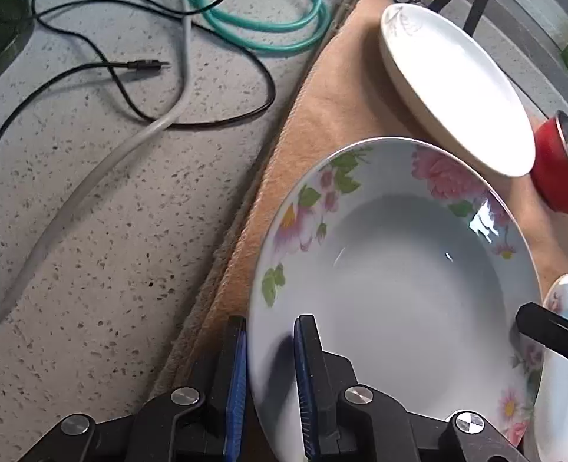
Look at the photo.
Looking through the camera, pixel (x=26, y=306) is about 146 millimetres away.
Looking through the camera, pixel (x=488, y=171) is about 226 millimetres away.
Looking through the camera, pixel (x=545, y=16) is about 434 millimetres away.
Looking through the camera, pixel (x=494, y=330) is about 178 millimetres away.
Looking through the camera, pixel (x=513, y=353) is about 171 millimetres away.
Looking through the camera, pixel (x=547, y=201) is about 298 millimetres away.
